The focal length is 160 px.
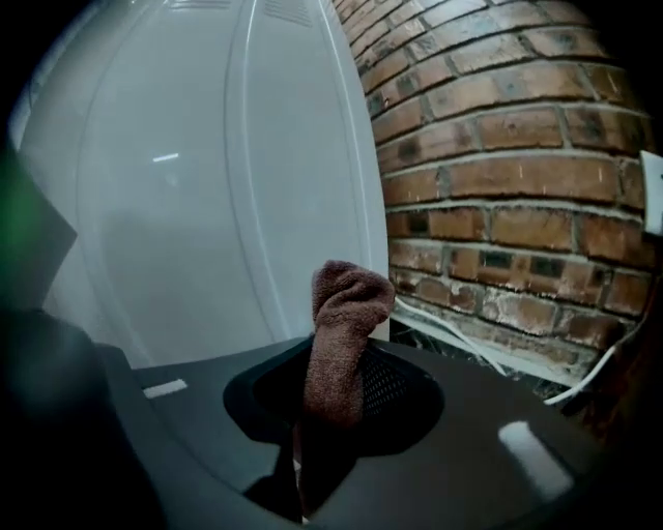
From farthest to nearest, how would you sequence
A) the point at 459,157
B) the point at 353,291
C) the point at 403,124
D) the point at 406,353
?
the point at 403,124 > the point at 459,157 > the point at 353,291 > the point at 406,353

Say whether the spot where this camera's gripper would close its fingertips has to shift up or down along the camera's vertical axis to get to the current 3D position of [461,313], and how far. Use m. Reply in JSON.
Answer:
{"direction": "down", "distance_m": 0.034}

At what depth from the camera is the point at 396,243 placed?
0.933ft

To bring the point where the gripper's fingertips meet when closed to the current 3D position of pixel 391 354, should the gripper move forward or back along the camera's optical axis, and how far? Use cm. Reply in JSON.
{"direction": "back", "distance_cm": 3.5}

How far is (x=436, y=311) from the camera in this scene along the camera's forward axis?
24.8cm

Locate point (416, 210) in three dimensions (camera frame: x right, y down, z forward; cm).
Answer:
(13.8, -8.3, 23.5)

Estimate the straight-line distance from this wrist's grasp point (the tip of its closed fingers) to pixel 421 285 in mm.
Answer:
231

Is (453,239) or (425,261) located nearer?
(453,239)

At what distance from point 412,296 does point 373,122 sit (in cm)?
34.9

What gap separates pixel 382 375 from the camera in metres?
0.068

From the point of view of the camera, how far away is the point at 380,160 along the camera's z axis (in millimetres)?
257

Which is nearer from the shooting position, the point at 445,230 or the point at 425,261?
the point at 445,230

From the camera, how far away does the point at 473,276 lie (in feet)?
0.604

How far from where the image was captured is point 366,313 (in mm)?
92

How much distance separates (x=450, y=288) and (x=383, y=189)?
20.9cm

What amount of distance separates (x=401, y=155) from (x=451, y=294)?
0.246 meters

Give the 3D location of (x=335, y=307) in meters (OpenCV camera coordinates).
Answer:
(0.001, 0.029, 0.094)

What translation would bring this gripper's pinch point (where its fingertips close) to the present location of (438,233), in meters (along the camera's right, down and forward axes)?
(0.171, -0.096, 0.110)

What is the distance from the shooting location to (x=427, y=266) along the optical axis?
246mm

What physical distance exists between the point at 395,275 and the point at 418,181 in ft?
0.596

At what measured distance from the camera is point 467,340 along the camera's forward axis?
0.643 ft

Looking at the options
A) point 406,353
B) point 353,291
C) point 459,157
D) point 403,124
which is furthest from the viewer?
point 403,124

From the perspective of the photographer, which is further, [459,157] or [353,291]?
[459,157]

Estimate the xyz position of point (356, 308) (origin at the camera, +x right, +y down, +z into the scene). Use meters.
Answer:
(0.014, 0.030, 0.093)

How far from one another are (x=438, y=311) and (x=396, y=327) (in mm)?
103

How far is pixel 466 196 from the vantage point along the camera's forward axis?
0.166 meters

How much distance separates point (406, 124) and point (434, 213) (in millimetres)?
156
